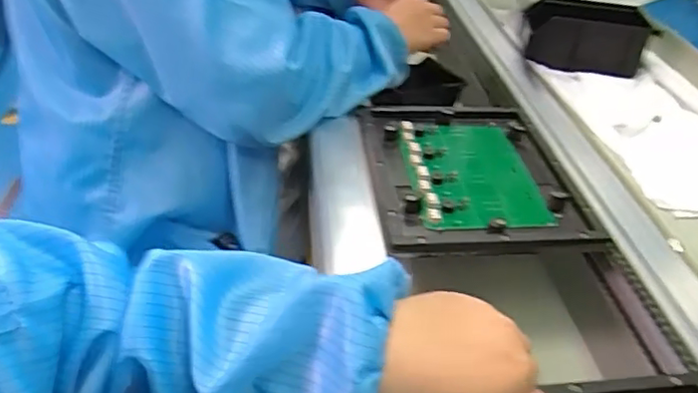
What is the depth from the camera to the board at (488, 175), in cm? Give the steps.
Opposite edges: (400, 123), (556, 223)
Real size across the line of sight ≈ 18.1 cm
Size in the image = √((556 − 400)² + (223 − 123)²) = 185 px
Focal length ≈ 610 px
Distance = focal length × real size ÷ size in the image = 610 × 18.1 ÷ 185 = 59.7 cm
